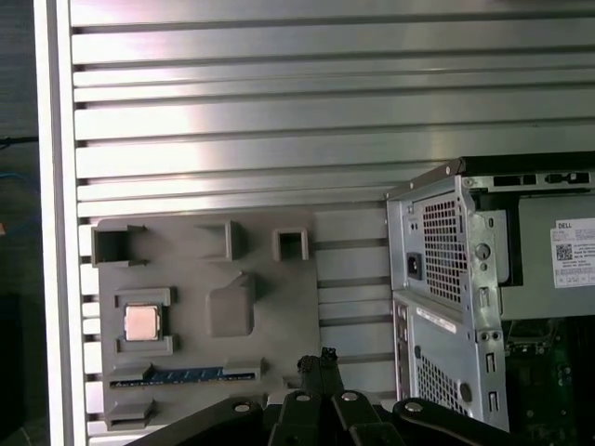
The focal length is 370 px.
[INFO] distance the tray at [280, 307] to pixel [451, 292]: 17cm
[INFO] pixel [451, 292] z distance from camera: 27cm
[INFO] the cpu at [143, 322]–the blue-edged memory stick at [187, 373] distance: 7cm
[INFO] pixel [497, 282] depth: 22cm
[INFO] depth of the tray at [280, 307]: 37cm
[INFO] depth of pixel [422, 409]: 10cm
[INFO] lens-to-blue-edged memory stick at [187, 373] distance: 36cm
